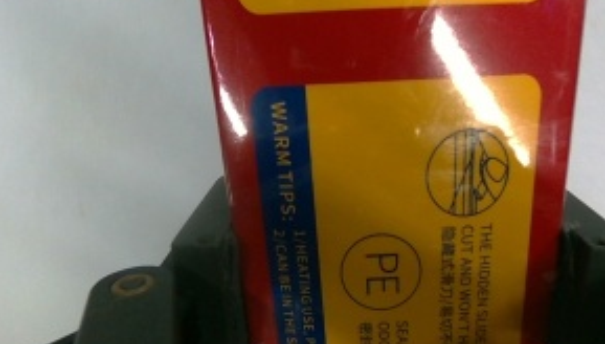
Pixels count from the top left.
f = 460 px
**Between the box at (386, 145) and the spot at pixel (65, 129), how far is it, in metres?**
~0.105 metres.

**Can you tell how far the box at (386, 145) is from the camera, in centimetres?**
~7.1 centimetres.

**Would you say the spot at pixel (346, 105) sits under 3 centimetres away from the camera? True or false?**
False.

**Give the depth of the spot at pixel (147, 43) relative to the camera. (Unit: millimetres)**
~130 millimetres.

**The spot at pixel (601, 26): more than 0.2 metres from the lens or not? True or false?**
False.

